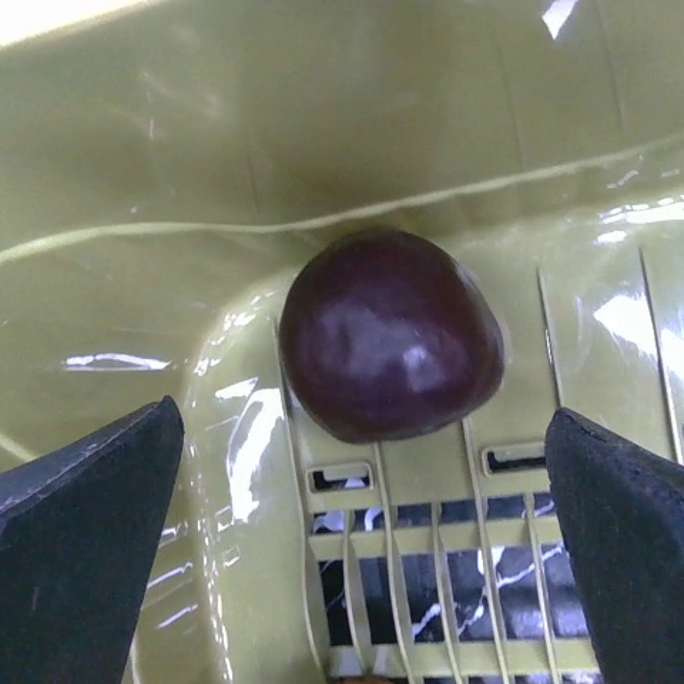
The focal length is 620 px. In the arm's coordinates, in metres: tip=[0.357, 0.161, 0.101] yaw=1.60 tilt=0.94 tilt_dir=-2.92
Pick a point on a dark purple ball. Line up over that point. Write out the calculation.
Dark purple ball: pixel (389, 331)
Spot straight below the gripper: (374, 421)
Gap right in the image ≈ 0.006 m
Gap up in the image ≈ 0.023 m
Image right, in the arm's axes = (cos(yaw), sin(yaw)) = (cos(1.60), sin(1.60)) = (-0.029, 1.000)
Image up, in the arm's axes = (-sin(yaw), cos(yaw)) = (-1.000, -0.029)
Move = gap right · image right + gap up · image up = 0.006 · (-0.029, 1.000) + 0.023 · (-1.000, -0.029) = (-0.023, 0.005) m
Goal = tip + move = (0.357, 0.161) + (-0.023, 0.005) = (0.334, 0.166) m
Length of the move = √((-0.023)² + 0.005²) = 0.024 m
Already lined up (within 0.02 m)? 0.024 ≥ 0.02, so no
